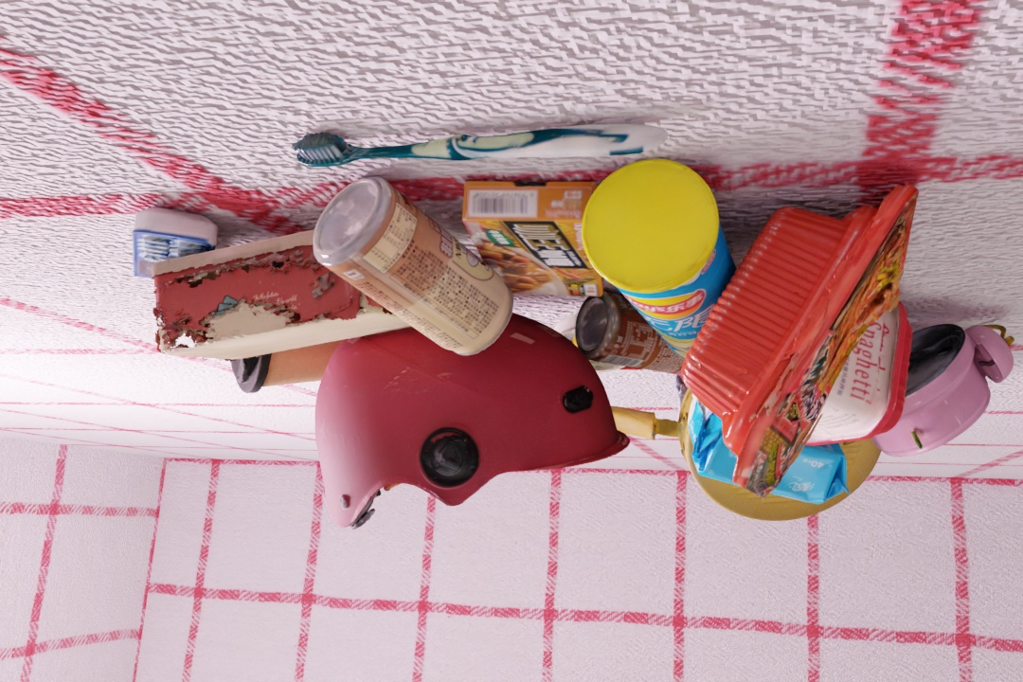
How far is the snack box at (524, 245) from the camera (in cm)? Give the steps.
Opposite edges: (463, 187), (595, 186)
Real span: about 8.3 cm
Apparent span = sqrt((595 - 463)^2 + (187 - 186)^2) = 132 px
Focal length: about 870 px
Depth = focal length * real span / apparent span = 870 * 8.3 / 132 = 54.7 cm
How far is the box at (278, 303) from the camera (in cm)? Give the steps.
Opposite edges: (157, 348), (376, 303)
Real span: about 14.9 cm
Apparent span = sqrt((376 - 157)^2 + (348 - 303)^2) = 224 px
Depth = focal length * real span / apparent span = 870 * 14.9 / 224 = 57.9 cm
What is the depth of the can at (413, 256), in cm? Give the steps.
Opposite edges: (327, 205), (505, 328)
Real span: about 12.8 cm
Apparent span = sqrt((505 - 327)^2 + (328 - 205)^2) = 216 px
Depth = focal length * real span / apparent span = 870 * 12.8 / 216 = 51.6 cm
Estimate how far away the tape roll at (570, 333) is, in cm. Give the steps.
Opposite edges: (562, 319), (614, 371)
Real span: about 6.7 cm
Apparent span = sqrt((614 - 562)^2 + (371 - 319)^2) = 74 px
Depth = focal length * real span / apparent span = 870 * 6.7 / 74 = 78.8 cm
